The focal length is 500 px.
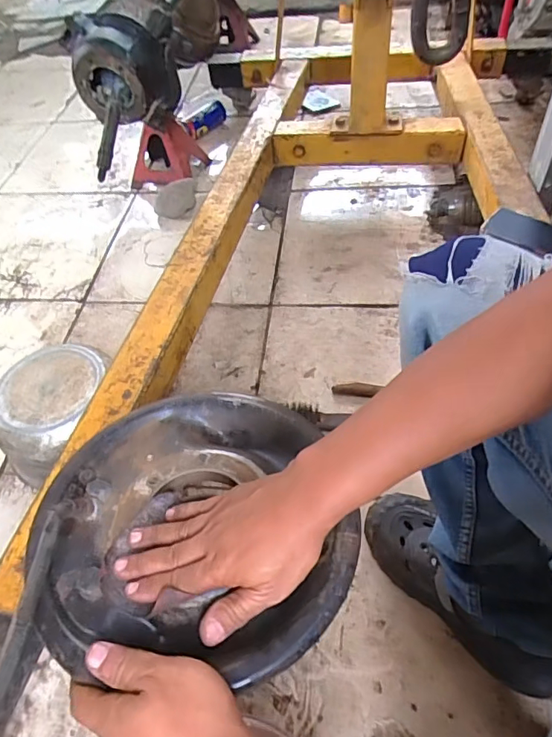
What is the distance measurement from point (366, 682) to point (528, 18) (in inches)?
61.43

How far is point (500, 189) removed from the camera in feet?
2.930

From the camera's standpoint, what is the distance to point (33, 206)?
49.44 inches

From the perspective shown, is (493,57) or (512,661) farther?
(493,57)

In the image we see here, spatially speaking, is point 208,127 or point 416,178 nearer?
point 416,178

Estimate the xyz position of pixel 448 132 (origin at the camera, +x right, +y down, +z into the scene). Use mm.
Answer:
(351, -479, 1018)

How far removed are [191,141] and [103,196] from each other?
265mm

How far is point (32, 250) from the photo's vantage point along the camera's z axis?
115.7 centimetres

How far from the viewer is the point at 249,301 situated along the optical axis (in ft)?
3.360

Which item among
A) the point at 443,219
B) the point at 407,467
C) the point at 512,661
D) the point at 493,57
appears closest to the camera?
the point at 407,467

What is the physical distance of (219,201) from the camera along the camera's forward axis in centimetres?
94.3

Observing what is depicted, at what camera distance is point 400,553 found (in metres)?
0.645

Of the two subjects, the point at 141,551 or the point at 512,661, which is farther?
the point at 512,661

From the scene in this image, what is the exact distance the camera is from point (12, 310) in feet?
3.419

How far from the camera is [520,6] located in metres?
1.317

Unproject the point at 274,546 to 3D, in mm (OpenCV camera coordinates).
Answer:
(-1, 123, 345)

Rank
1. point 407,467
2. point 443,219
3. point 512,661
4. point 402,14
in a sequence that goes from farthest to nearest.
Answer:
1. point 402,14
2. point 443,219
3. point 512,661
4. point 407,467

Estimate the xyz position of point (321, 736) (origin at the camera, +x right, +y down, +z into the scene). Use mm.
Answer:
(52, 421, 573)

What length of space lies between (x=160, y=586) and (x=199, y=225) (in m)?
0.676

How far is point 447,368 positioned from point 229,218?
67.8 centimetres

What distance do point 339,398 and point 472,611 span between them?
407mm

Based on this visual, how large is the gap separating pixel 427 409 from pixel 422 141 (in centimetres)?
90.5

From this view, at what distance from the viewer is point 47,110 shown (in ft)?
5.056
